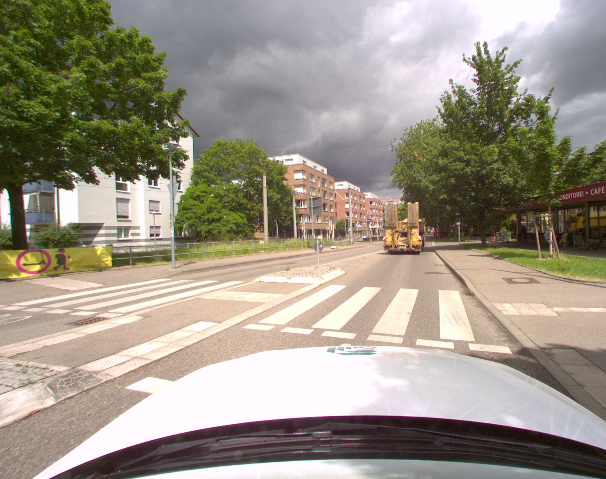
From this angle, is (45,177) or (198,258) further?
(198,258)

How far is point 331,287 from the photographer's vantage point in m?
8.62

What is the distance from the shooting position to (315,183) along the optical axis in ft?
209

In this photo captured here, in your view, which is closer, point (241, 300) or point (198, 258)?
point (241, 300)

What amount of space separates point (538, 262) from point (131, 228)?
34544 millimetres

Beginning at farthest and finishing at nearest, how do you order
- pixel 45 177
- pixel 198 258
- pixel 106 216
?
1. pixel 106 216
2. pixel 198 258
3. pixel 45 177

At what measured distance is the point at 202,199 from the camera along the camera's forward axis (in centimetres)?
3565

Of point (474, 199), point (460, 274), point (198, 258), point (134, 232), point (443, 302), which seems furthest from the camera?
point (134, 232)

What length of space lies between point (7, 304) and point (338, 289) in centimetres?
807

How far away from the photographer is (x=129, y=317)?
6640 millimetres

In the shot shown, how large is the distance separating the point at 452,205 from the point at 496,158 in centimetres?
486

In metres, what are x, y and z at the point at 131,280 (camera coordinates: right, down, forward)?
(-5.77, 1.38, 11.56)

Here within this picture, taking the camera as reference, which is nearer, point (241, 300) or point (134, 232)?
point (241, 300)

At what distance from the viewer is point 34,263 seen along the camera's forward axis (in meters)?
11.9

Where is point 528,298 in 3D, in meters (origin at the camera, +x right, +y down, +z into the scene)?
(4.93, 1.27, 6.04)

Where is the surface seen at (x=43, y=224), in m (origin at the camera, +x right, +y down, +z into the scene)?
(-20.40, -1.22, 27.90)

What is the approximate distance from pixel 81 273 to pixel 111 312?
7190mm

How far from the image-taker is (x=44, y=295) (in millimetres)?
9446

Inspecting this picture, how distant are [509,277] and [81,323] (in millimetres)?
10239

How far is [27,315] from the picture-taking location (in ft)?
24.0

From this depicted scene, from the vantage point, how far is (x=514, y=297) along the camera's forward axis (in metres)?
6.25

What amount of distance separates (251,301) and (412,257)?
13401 mm

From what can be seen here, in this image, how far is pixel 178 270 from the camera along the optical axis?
43.6ft
